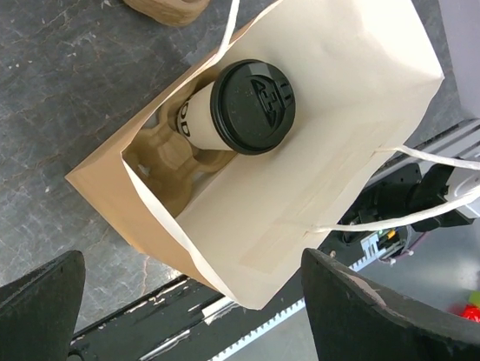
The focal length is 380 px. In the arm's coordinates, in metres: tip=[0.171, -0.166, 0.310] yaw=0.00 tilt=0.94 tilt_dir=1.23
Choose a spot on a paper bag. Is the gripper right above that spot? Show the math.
Paper bag: pixel (350, 48)
Where the gripper would land: (85, 222)
Error right in the picture ≈ 0.169 m
Error up in the picture ≈ 0.139 m
Picture right, in the arm's axes = (cos(yaw), sin(yaw)) = (cos(0.00), sin(0.00)) = (1.000, 0.000)
Picture up, in the arm's axes = (-sin(yaw), cos(yaw)) = (0.000, 1.000)
Move = error right × picture right + error up × picture up = 0.169 × (1.000, 0.000) + 0.139 × (0.000, 1.000) = (0.169, 0.139) m
New position = tip + move = (0.171, -0.166) + (0.169, 0.139) = (0.340, -0.027) m
Distance to move = √(0.169² + 0.139²) = 0.219 m
Lined up (within 0.02 m)? 0.219 ≥ 0.02, so no
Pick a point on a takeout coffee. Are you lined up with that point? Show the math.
Takeout coffee: pixel (237, 116)
Where the gripper would land: (85, 222)
Error right in the picture ≈ 0.117 m
Error up in the picture ≈ 0.100 m
Picture right, in the arm's axes = (cos(yaw), sin(yaw)) = (cos(0.00), sin(0.00)) = (1.000, 0.000)
Picture up, in the arm's axes = (-sin(yaw), cos(yaw)) = (0.000, 1.000)
Move = error right × picture right + error up × picture up = 0.117 × (1.000, 0.000) + 0.100 × (0.000, 1.000) = (0.117, 0.100) m
New position = tip + move = (0.171, -0.166) + (0.117, 0.100) = (0.288, -0.066) m
Distance to move = √(0.117² + 0.100²) = 0.154 m
Lined up (within 0.02 m)? 0.154 ≥ 0.02, so no
